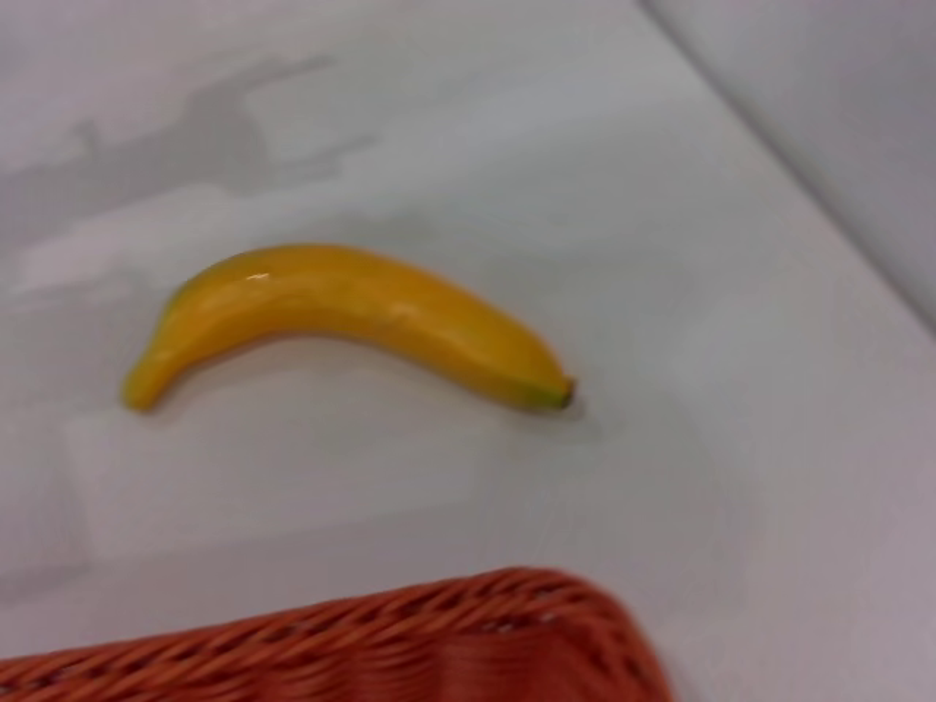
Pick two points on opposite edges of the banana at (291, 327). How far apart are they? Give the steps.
Actual span ≈ 15.5 cm
Endpoints: (155, 327), (528, 327)
Apparent span = 528 - 155 = 373 px
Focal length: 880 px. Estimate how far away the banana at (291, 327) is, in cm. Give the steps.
Depth = focal length * actual span / apparent span = 880 * 15.5 / 373 = 36.6 cm
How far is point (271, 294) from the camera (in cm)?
37.1
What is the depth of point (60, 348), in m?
0.394
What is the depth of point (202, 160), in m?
0.461
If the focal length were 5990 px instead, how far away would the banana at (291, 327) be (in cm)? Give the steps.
Depth = focal length * actual span / apparent span = 5990 * 15.5 / 373 = 248.9 cm
